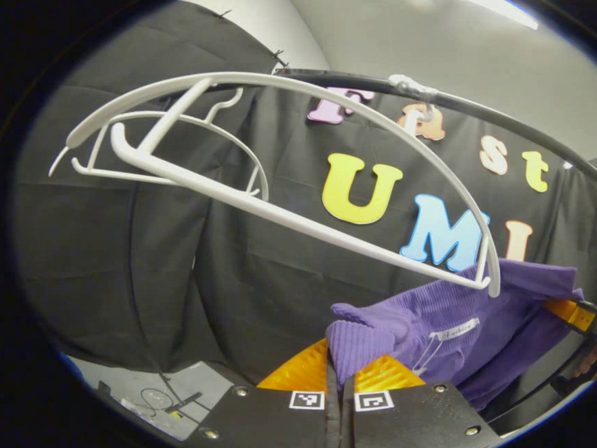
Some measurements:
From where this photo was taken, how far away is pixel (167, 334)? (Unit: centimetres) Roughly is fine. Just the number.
79
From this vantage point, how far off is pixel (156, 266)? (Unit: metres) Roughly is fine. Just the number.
0.77
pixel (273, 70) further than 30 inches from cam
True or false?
True
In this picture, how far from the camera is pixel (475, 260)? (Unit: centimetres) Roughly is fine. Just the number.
67
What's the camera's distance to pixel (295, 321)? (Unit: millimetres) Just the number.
819
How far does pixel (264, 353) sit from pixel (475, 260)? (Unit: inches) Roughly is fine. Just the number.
41
